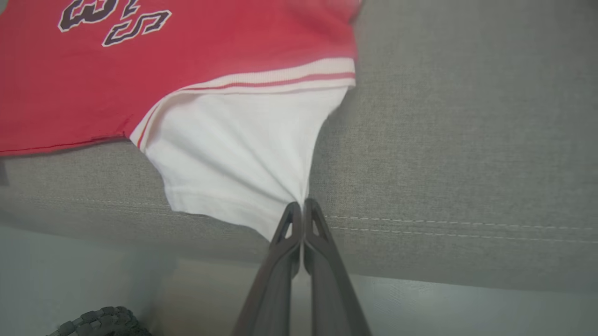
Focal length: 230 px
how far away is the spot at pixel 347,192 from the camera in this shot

Roughly 13.3cm.

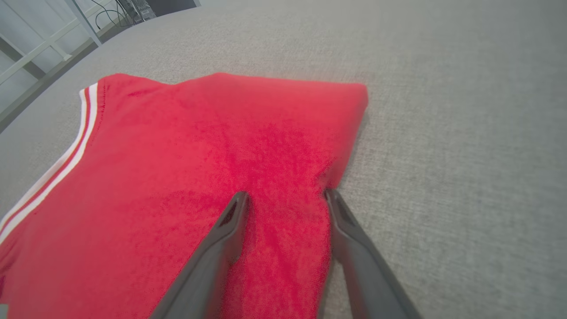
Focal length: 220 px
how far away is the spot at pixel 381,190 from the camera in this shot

Roughly 9.2cm.

